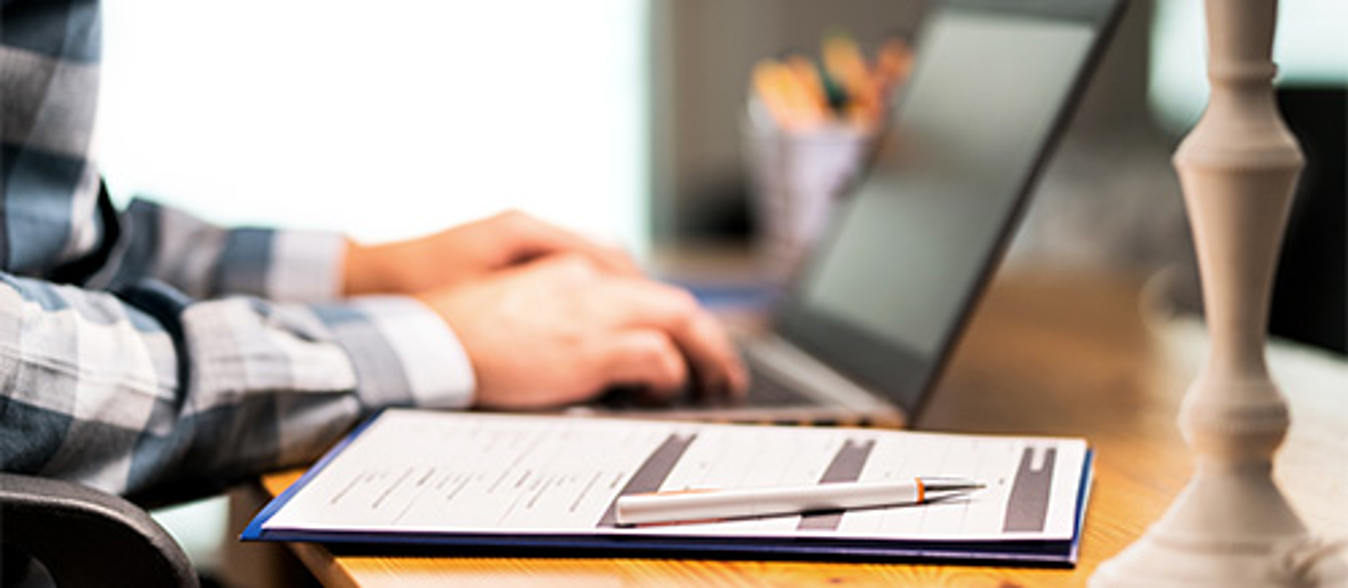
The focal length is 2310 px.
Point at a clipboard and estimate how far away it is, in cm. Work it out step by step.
Location: (580, 492)
Edges: (273, 500), (1082, 500)
Span in the image = 1082 − 273 = 809 px
Real span ≈ 29.9 cm
Depth = focal length × real span / span in the image = 2310 × 29.9 / 809 = 85.4 cm
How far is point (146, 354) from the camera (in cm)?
93.4
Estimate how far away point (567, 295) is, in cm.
108.1
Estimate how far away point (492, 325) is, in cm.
103.8
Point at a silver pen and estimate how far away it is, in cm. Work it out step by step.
Location: (783, 500)
Edges: (616, 511), (982, 486)
Span in the image = √((982 − 616)² + (511 − 486)²) = 367 px
Real span ≈ 13.0 cm
Depth = focal length × real span / span in the image = 2310 × 13.0 / 367 = 81.8 cm
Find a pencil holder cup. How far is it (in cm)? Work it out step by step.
Location: (799, 187)
Edges: (761, 271), (826, 125)
Span in the image = √((826 − 761)² + (271 − 125)²) = 160 px
Real span ≈ 10.4 cm
Depth = focal length × real span / span in the image = 2310 × 10.4 / 160 = 150.2 cm
